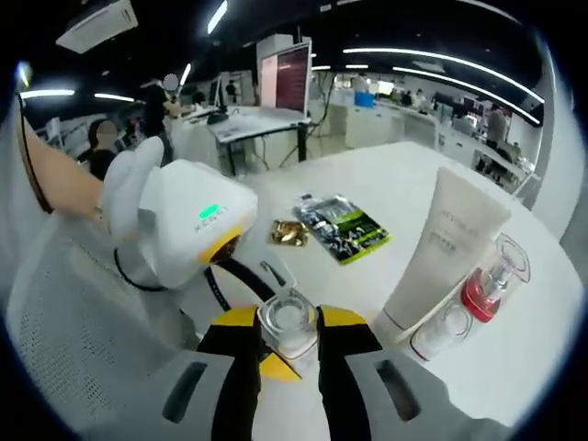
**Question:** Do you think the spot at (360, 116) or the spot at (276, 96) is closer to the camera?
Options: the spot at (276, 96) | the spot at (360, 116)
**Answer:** the spot at (276, 96)

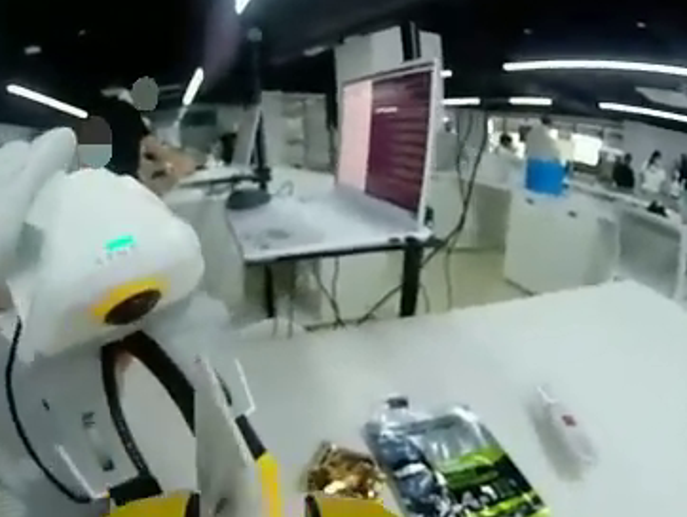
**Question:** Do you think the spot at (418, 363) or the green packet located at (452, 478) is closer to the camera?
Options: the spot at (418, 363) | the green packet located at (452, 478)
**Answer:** the green packet located at (452, 478)

